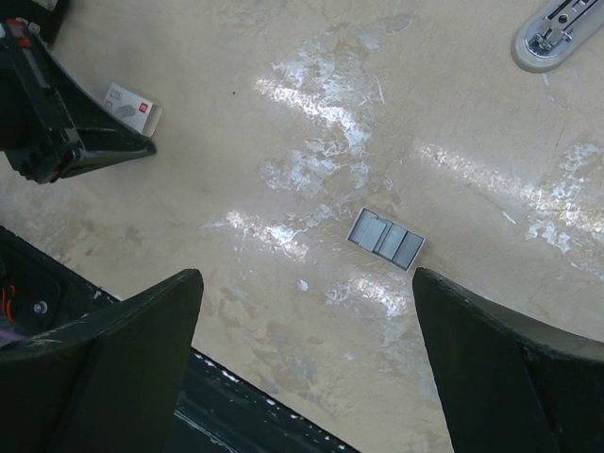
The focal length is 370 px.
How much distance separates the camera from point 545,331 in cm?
8.3

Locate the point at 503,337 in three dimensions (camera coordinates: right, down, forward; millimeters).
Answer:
(42, 23, 81)

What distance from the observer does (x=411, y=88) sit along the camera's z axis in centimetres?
28.3

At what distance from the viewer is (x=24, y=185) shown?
0.411 metres

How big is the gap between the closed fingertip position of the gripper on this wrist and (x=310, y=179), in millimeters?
173

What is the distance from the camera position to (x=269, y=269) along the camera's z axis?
328 millimetres

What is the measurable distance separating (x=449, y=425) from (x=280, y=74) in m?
0.287

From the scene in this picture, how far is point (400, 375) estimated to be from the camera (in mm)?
299

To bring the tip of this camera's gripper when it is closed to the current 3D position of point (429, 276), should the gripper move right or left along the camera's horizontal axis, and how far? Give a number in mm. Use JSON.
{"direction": "right", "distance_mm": 44}

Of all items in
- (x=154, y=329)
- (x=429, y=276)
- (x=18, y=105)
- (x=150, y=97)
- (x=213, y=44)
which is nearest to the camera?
(x=154, y=329)

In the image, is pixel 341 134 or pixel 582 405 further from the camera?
pixel 341 134

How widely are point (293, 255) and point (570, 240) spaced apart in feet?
0.680

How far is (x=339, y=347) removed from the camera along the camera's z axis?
0.313 m

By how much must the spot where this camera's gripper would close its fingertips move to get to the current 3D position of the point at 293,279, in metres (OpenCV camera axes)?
(-0.013, 0.023, 0.172)

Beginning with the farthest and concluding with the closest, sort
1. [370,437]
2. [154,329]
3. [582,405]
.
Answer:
[370,437] → [154,329] → [582,405]

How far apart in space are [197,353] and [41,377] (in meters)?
0.312

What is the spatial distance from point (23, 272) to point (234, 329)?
0.258 metres

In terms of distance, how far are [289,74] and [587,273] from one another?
0.891 ft

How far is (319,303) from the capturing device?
1.036 feet

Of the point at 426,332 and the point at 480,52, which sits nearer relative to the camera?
the point at 426,332

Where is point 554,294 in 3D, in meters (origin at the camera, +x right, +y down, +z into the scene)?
(0.175, 0.045, 0.262)

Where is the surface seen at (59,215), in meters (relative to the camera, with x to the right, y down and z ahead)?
(-0.270, -0.018, 0.397)

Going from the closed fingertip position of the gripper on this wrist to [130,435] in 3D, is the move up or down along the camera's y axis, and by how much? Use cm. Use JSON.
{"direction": "down", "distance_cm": 3.3}

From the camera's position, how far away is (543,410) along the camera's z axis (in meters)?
0.067

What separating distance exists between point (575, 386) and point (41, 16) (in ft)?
1.602

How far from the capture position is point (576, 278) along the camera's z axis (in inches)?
10.15

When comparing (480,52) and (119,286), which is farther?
(119,286)
